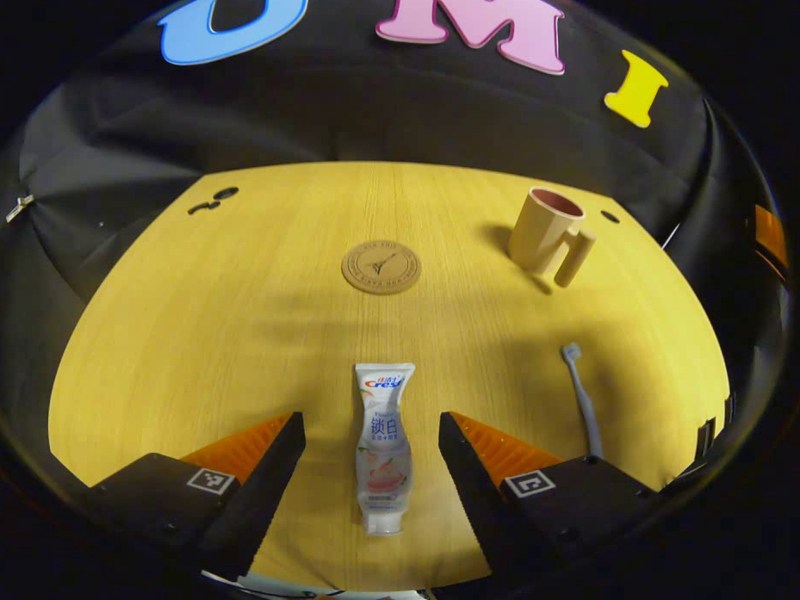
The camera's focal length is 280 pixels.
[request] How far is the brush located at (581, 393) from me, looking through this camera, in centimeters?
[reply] 19.8 cm from the camera.
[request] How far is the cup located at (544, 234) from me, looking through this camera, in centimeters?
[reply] 26.9 cm from the camera.
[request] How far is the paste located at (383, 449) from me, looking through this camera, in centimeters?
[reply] 15.7 cm from the camera.
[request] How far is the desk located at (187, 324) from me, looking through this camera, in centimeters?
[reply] 24.6 cm from the camera.
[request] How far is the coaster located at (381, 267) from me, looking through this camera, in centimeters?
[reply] 31.6 cm from the camera.
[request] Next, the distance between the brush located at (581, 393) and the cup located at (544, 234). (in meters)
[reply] Close to 0.202 m.
